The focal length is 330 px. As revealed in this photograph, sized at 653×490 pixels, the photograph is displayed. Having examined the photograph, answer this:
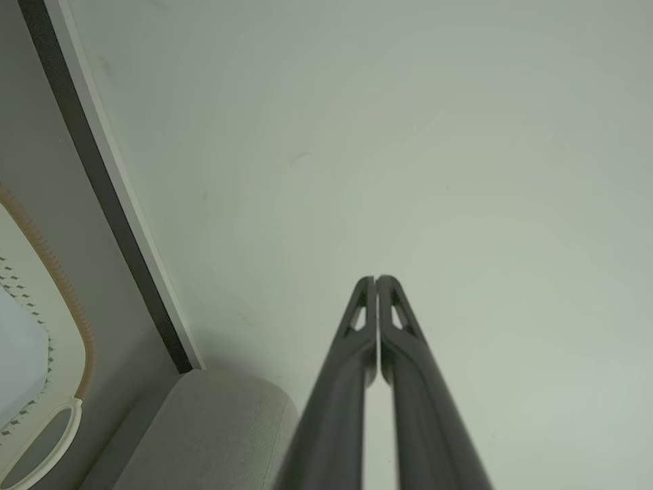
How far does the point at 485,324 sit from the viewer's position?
66.9cm

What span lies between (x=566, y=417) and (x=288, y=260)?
0.84m

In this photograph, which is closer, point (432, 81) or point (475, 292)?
point (432, 81)

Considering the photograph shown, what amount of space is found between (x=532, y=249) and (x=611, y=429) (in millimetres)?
681

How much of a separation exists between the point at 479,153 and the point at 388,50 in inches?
8.03

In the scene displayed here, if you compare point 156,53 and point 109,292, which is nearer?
point 156,53

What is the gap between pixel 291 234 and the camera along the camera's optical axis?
62.5cm

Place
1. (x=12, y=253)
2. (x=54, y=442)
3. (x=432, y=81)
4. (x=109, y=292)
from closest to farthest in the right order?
(x=12, y=253) → (x=432, y=81) → (x=54, y=442) → (x=109, y=292)

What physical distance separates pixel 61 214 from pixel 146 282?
212 mm

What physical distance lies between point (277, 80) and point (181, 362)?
69.9 cm

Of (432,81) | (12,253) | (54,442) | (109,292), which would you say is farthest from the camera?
(109,292)

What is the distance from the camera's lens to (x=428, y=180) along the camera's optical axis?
53.4 centimetres

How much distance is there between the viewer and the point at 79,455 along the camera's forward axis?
59.2 centimetres

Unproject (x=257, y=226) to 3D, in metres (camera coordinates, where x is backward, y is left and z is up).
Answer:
(-0.627, 0.123, 0.034)

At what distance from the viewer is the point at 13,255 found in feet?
1.24

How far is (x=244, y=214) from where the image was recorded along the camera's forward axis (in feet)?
2.03

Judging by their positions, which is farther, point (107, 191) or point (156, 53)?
point (107, 191)

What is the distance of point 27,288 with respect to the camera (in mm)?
404

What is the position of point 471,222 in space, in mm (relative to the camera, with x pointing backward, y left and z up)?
(-559, -254, 41)

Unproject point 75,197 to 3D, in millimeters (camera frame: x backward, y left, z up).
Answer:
(-602, 419, 79)

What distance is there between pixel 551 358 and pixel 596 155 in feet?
1.54

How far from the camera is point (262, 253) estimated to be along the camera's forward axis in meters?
0.66

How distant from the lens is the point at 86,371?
439 mm
